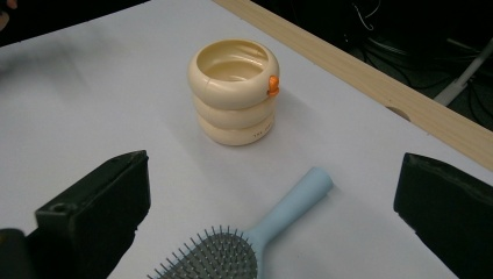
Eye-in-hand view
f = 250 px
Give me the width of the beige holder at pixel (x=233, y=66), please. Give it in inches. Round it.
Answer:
3 inches
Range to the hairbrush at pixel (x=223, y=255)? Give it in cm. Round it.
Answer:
23 centimetres
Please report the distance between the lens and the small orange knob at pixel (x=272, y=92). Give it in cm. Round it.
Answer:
27 centimetres
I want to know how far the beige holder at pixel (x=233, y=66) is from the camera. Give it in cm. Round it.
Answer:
32 centimetres
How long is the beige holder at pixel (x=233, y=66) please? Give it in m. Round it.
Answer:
0.13 metres
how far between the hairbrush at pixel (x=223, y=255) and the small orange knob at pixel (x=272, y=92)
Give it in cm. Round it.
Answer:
17 centimetres
